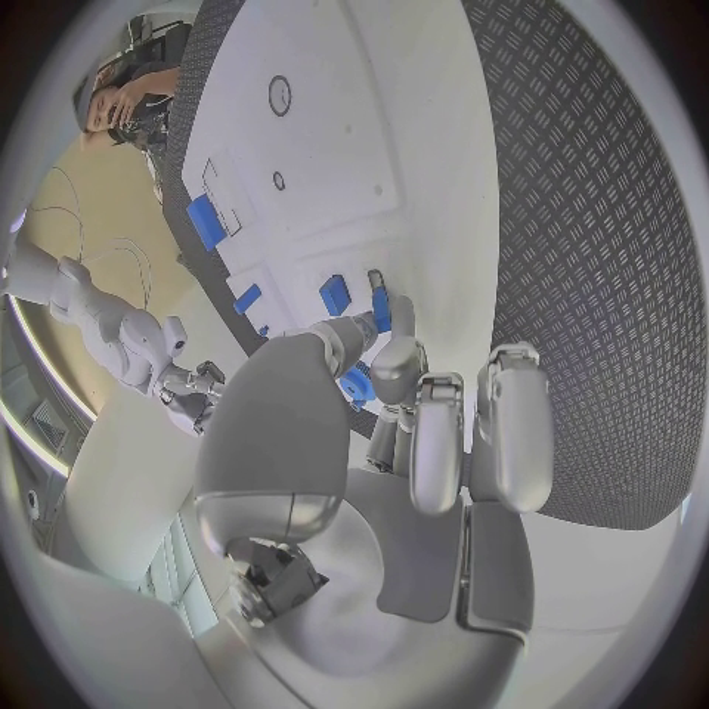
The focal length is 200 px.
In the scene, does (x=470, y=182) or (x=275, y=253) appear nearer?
(x=470, y=182)

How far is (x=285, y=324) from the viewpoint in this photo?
0.263 metres

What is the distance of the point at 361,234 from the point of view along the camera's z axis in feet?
0.394

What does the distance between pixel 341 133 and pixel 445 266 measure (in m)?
0.085

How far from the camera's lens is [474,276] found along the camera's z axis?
0.326ft

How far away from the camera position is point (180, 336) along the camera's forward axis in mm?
273

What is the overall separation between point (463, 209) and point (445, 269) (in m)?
0.031

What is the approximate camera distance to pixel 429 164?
7.7cm

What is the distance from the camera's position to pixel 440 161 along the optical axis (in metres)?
0.073

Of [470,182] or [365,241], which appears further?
[365,241]

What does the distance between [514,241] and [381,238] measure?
77 mm

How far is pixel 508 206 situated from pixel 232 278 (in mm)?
341

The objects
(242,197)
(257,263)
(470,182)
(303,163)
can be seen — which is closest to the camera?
(470,182)

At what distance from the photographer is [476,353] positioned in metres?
0.130

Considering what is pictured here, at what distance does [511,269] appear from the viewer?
0.291 ft

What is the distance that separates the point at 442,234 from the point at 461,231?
0.011 m

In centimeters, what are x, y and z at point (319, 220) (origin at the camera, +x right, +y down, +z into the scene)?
(-2.7, -7.7, 12.9)

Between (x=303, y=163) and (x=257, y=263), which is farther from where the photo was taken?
(x=257, y=263)

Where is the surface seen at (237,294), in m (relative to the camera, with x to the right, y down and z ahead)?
(-0.202, -0.083, 0.294)

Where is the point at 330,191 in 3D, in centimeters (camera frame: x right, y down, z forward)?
(-1.8, -8.4, 11.1)

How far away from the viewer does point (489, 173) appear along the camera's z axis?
6.5 centimetres

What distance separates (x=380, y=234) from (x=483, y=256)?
6.1 centimetres

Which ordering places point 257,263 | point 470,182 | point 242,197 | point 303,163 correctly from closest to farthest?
1. point 470,182
2. point 303,163
3. point 242,197
4. point 257,263
